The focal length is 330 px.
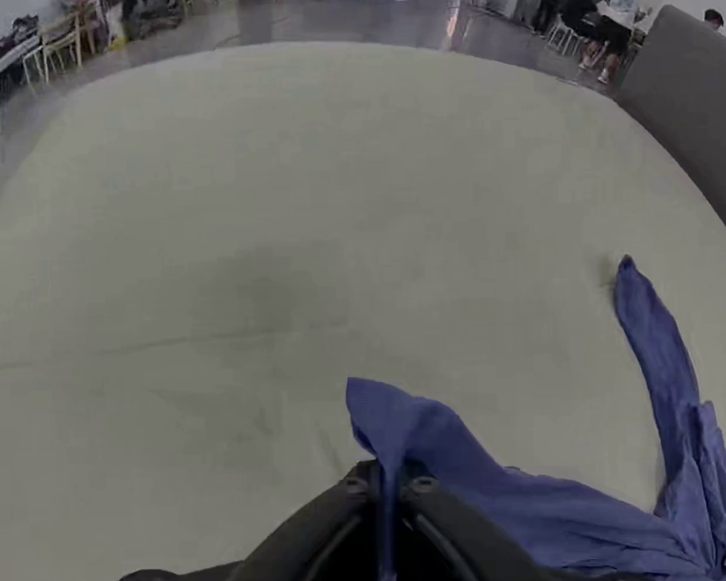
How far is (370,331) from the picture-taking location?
31.4cm

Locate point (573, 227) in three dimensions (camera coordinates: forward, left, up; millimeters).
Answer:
(433, -316, 102)

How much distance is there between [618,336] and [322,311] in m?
0.364

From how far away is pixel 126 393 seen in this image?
0.257 metres

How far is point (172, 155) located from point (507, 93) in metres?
0.758

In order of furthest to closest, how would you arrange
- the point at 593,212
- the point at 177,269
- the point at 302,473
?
1. the point at 593,212
2. the point at 177,269
3. the point at 302,473

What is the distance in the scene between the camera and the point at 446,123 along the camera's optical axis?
1.800 ft

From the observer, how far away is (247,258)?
1.143 ft

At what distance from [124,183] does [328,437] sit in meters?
0.468

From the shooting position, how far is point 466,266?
36.7 centimetres

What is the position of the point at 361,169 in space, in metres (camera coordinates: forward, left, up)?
(0.445, 0.003, 0.168)

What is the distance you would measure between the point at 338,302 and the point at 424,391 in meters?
0.120

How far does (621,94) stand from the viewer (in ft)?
2.904

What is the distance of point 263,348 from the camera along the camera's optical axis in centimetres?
29.5

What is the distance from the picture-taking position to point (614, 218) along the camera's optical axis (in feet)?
1.526

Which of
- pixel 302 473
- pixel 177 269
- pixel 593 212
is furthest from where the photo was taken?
pixel 593 212

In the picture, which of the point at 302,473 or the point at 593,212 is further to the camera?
the point at 593,212

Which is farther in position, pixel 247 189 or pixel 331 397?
pixel 247 189

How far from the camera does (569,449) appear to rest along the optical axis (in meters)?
0.260

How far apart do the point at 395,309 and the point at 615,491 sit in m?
0.311

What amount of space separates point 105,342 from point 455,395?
0.360 m

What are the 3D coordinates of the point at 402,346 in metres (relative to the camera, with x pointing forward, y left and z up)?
(0.308, -0.037, -0.053)
